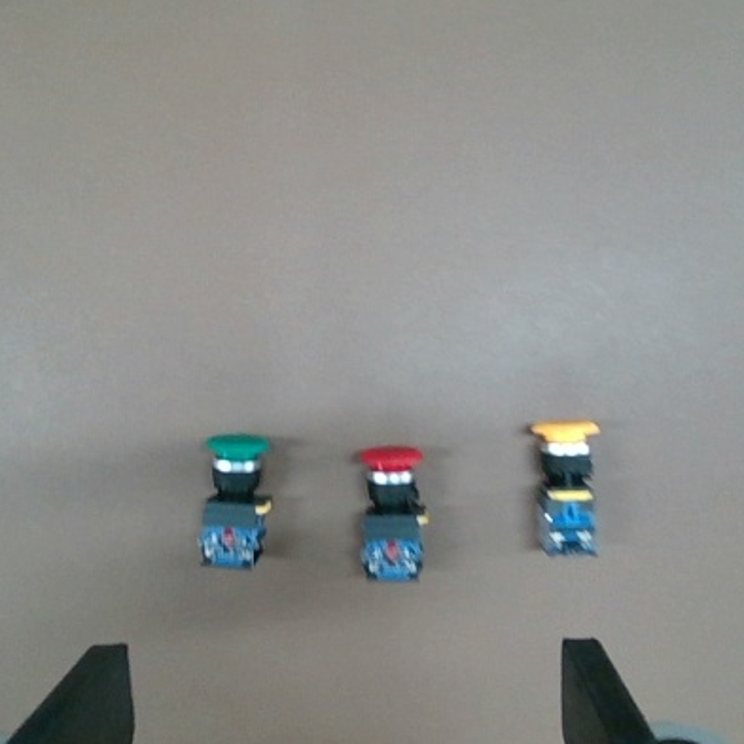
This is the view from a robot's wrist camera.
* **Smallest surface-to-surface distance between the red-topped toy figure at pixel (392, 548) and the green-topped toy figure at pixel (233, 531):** 2.2 inches
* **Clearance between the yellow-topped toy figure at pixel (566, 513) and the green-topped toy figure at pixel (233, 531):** 6.2 inches
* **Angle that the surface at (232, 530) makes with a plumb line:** 84°
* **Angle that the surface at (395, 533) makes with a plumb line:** 84°
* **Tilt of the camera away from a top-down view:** 5°
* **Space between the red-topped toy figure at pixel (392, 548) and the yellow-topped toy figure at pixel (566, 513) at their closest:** 2.6 inches
